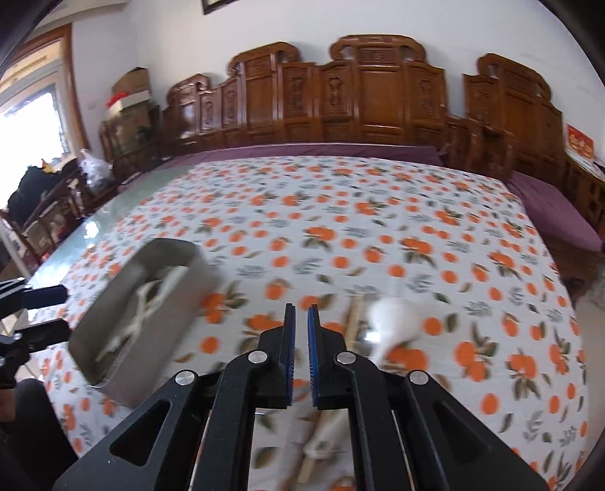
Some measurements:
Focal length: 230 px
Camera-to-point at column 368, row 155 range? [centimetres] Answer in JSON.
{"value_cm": 92.4}
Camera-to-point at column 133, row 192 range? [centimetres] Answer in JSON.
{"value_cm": 71.1}
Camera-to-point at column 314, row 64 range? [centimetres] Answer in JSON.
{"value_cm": 97.7}
